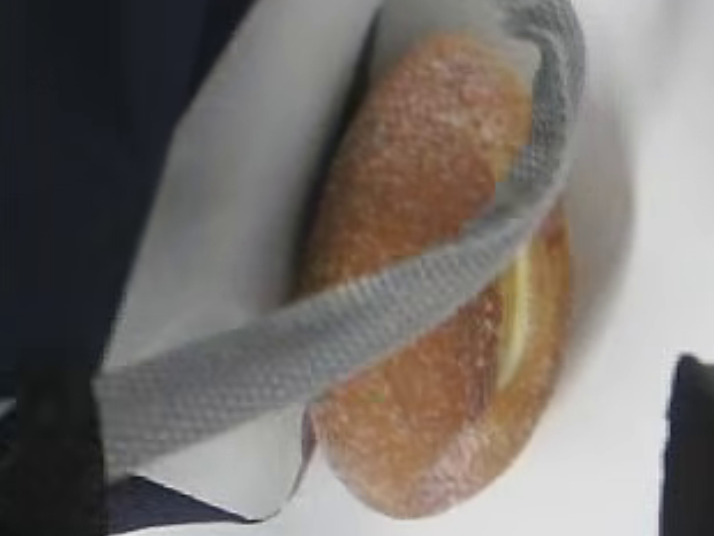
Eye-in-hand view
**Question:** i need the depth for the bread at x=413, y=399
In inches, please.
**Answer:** 9.6 inches or so.

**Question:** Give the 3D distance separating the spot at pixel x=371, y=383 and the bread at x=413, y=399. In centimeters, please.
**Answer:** Just about 1.0 centimeters.

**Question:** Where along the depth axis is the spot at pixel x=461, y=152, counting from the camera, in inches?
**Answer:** The camera is 9.7 inches from the spot at pixel x=461, y=152.

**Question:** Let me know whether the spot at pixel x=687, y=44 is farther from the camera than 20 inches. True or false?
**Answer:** false

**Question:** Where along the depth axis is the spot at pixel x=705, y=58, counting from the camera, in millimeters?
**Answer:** The spot at pixel x=705, y=58 sits about 264 millimeters away.

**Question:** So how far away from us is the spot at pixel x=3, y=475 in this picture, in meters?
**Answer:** Depth: 0.095 meters.

